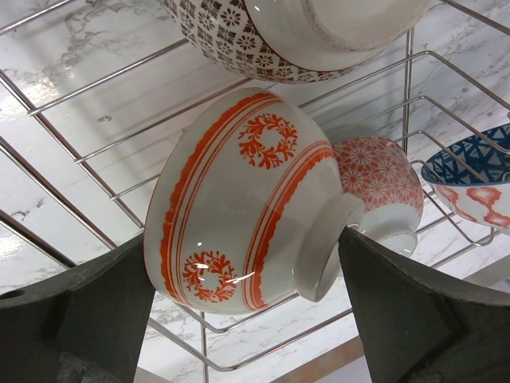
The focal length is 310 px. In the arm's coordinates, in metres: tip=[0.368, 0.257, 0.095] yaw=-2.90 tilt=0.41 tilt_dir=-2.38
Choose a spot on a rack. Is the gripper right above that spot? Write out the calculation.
Rack: pixel (34, 111)
Going straight down, the gripper lands at: (249, 235)
Gap right in the image ≈ -0.086 m
Gap up in the image ≈ 0.044 m
Image right, in the arm's axes = (cos(yaw), sin(yaw)) = (cos(-2.90), sin(-2.90)) = (-0.971, -0.239)
Image up, in the arm's axes = (-sin(yaw), cos(yaw)) = (0.239, -0.971)
Move = gap right × image right + gap up × image up = -0.086 × (-0.971, -0.239) + 0.044 × (0.239, -0.971) = (0.094, -0.022) m
Target = tip + move = (0.368, 0.257) + (0.094, -0.022) = (0.462, 0.235) m
Length of the move = √(0.094² + (-0.022)²) = 0.097 m
Lined up (within 0.02 m)? 0.097 ≥ 0.02, so no
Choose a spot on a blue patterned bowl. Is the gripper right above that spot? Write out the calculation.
Blue patterned bowl: pixel (480, 201)
Going straight down, the gripper lands at: (249, 235)
Gap right in the image ≈ 0.160 m
Gap up in the image ≈ -0.023 m (measured in the arm's xy plane; from this camera angle, the point appears above the landing spot)
Image right, in the arm's axes = (cos(yaw), sin(yaw)) = (cos(-2.90), sin(-2.90)) = (-0.971, -0.239)
Image up, in the arm's axes = (-sin(yaw), cos(yaw)) = (0.239, -0.971)
Move = gap right × image right + gap up × image up = 0.160 × (-0.971, -0.239) + (-0.023) × (0.239, -0.971) = (-0.161, -0.016) m
Target = tip + move = (0.368, 0.257) + (-0.161, -0.016) = (0.207, 0.241) m
Length of the move = √((-0.161)² + (-0.016)²) = 0.162 m
Lined up (within 0.02 m)? 0.162 ≥ 0.02, so no
